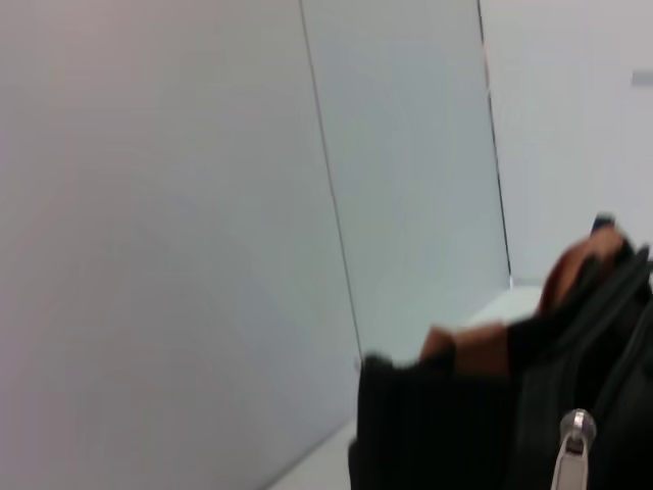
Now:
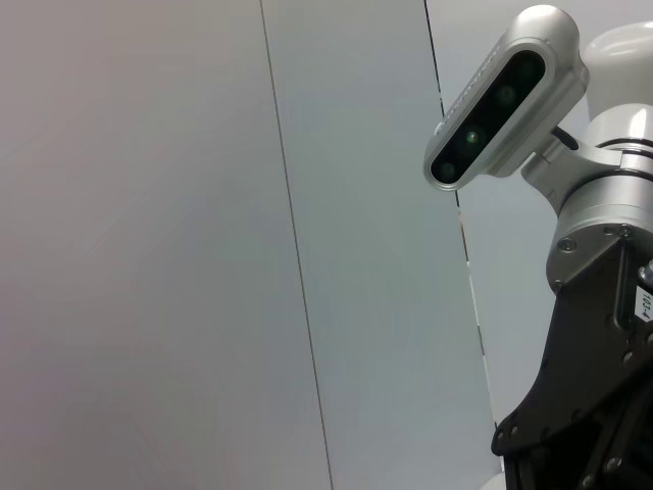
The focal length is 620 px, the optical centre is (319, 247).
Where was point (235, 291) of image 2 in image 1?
[247, 104]
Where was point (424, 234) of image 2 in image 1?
[443, 44]
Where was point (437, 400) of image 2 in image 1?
[451, 218]
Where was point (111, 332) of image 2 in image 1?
[124, 144]
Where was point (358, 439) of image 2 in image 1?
[375, 254]
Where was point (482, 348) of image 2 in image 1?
[496, 167]
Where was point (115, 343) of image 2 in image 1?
[129, 156]
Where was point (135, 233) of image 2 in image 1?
[136, 36]
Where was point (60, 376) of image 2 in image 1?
[77, 188]
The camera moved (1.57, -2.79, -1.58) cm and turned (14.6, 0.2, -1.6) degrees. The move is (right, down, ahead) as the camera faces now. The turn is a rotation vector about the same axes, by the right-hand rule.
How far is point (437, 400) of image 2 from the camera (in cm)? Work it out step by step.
Same point in image 1: (451, 218)
Lens distortion: small
Corrected for the turn = (451, 218) rotated by (-14.6, -0.2, 1.6) degrees = (450, 382)
Disparity in y = 382 - 400 = -18 px
Pixels from centre = 382 - 247 = 135 px
Depth = (focal length × move down - pixels from centre × move ahead) / disparity = (620 × (-2.79) - 135 × (-1.58)) / (-18) = (-1729.8 - (-213.3)) / (-18) = -1516.5 / (-18) = 84.2 cm
